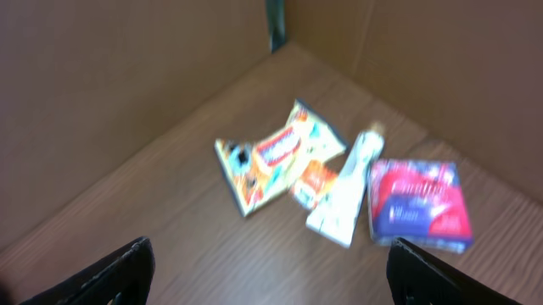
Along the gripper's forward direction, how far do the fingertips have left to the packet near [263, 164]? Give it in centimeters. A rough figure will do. 35 cm
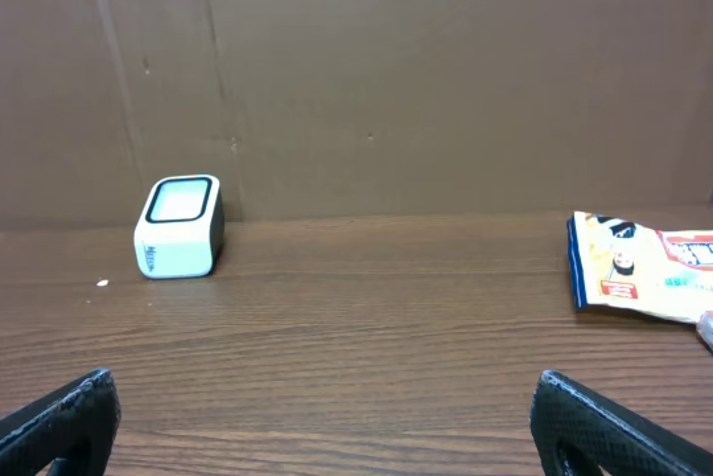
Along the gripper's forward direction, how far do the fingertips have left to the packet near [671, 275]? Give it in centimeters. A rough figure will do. 26 cm
